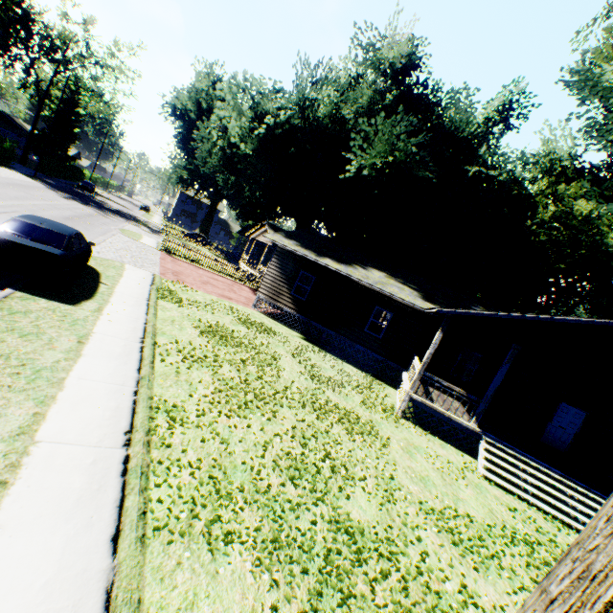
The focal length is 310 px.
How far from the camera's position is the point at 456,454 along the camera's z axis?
11078mm

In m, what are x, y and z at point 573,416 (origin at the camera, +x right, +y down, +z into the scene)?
(12.87, 5.29, 14.79)

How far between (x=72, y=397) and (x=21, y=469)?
1.65 m

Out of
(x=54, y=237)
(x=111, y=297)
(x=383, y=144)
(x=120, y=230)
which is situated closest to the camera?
(x=54, y=237)

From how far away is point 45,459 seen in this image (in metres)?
3.94

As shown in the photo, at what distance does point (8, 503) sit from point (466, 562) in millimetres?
7266

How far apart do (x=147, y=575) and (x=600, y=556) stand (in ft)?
13.3

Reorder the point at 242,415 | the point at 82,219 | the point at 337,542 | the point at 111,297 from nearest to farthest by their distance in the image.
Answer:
the point at 337,542, the point at 242,415, the point at 111,297, the point at 82,219

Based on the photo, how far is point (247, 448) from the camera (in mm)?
6066

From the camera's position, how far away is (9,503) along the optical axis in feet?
10.8

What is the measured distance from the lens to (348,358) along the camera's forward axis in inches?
707

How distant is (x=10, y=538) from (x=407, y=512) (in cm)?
634

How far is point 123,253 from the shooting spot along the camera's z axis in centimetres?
1781

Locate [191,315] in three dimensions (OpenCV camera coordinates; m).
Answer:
(-4.76, 0.38, 12.64)

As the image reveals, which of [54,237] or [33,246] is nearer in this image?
[33,246]

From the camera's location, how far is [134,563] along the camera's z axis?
10.8 feet

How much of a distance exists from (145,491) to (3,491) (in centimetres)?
148

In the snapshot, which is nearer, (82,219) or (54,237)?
(54,237)

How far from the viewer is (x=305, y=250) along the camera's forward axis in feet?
59.3

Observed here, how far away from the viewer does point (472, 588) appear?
5.16 m

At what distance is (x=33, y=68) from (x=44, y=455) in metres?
64.6

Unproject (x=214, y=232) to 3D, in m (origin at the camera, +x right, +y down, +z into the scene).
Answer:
(-23.79, -19.10, 78.88)
